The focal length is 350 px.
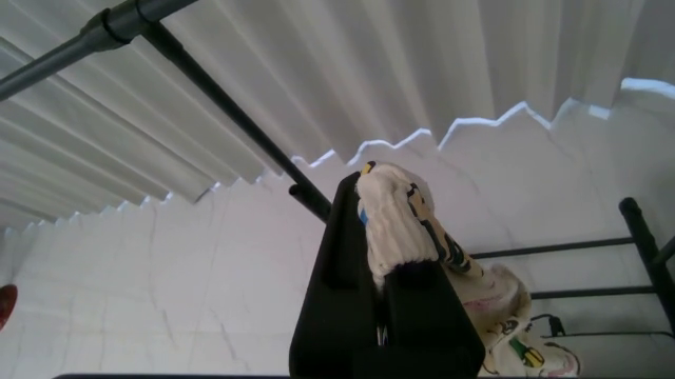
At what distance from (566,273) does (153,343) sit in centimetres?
169.3

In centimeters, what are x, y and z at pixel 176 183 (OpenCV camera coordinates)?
(-84.3, -4.4, 179.3)

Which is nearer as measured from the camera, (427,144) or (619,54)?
(619,54)

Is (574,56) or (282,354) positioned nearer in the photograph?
(574,56)

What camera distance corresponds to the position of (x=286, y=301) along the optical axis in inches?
54.04

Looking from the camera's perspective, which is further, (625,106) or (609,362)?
(625,106)

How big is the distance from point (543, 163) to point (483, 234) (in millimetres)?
334

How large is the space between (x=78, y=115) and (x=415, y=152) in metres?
1.420

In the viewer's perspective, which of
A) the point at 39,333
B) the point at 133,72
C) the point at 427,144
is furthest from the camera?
the point at 39,333

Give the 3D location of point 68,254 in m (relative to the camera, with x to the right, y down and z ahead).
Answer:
(-1.713, 0.398, 2.147)

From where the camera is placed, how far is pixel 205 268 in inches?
64.29

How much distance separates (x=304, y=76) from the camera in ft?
3.978

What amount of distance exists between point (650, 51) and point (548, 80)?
0.275 m

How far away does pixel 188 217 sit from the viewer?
183.3 cm

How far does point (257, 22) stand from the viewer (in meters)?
1.026

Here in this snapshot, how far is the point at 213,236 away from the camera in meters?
1.704

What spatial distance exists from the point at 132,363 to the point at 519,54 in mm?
2019

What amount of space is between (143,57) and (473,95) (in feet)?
3.841

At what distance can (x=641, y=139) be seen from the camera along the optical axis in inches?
43.17

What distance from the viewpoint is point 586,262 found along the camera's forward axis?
3.313 feet

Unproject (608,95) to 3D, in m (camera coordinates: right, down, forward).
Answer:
(0.911, -0.326, 1.127)

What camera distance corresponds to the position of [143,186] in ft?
6.222

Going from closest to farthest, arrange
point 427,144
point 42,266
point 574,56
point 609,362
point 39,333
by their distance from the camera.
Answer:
1. point 609,362
2. point 574,56
3. point 427,144
4. point 39,333
5. point 42,266
